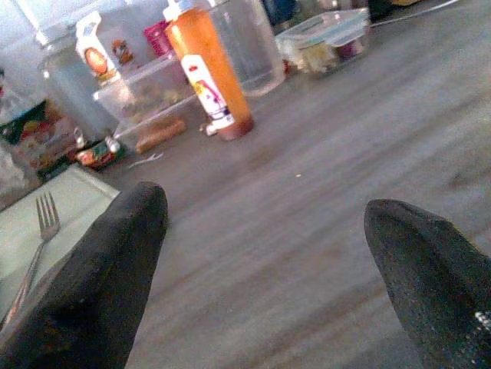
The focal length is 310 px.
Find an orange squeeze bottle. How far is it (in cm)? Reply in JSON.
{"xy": [209, 72], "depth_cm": 36.8}
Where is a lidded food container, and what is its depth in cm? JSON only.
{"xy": [327, 34], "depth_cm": 43.5}
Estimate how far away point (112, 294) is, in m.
0.064
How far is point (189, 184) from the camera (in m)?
0.335
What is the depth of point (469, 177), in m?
0.193
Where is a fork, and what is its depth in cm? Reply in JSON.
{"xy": [49, 229], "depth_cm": 35.5}
